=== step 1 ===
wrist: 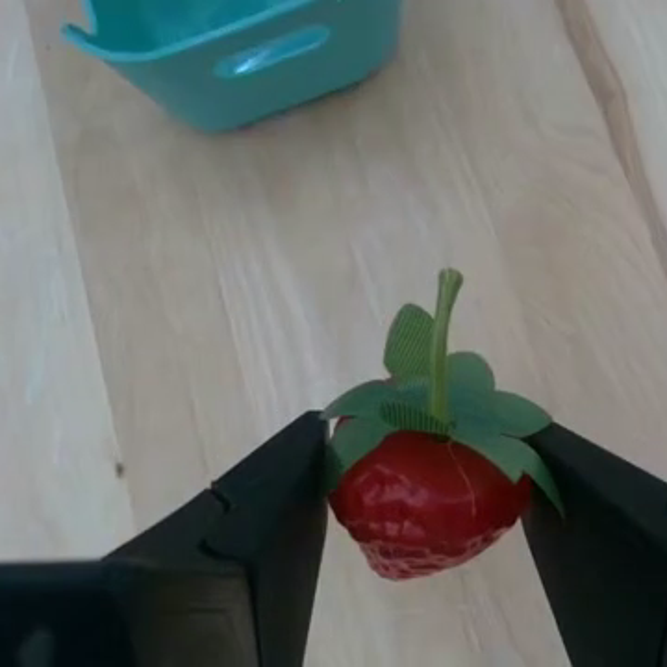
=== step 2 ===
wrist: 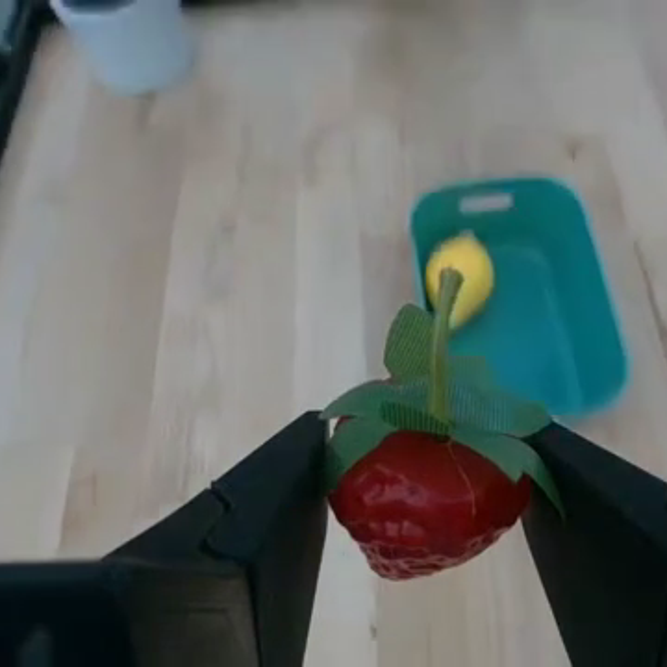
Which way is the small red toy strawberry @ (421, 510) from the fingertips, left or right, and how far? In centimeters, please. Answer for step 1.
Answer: left by 0.4 centimetres
